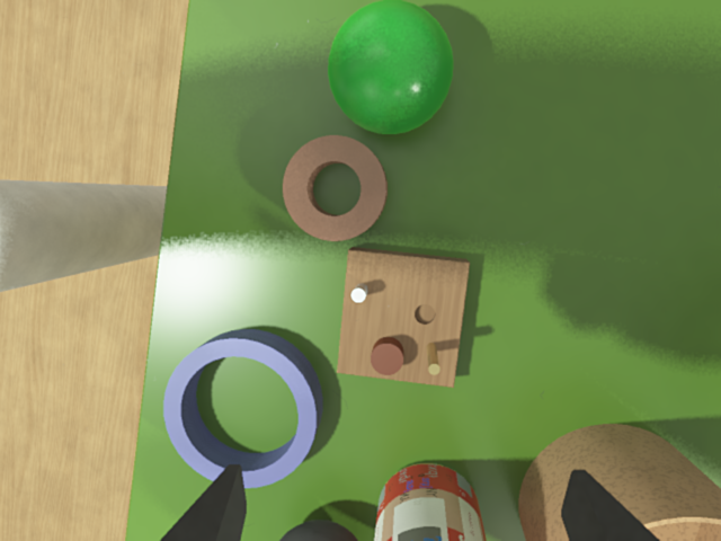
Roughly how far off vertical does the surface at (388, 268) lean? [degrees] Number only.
90

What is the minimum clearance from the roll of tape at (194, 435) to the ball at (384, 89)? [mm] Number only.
141

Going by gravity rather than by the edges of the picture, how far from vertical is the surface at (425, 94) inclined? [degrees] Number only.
40

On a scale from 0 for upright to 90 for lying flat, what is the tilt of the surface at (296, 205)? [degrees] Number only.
90

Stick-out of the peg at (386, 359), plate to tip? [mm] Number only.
15

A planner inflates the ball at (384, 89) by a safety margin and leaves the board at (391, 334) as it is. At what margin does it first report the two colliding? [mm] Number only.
68

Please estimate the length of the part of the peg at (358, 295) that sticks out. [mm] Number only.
19

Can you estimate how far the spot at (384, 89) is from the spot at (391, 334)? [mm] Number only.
141

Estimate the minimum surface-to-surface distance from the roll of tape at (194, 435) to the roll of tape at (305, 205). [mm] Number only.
73

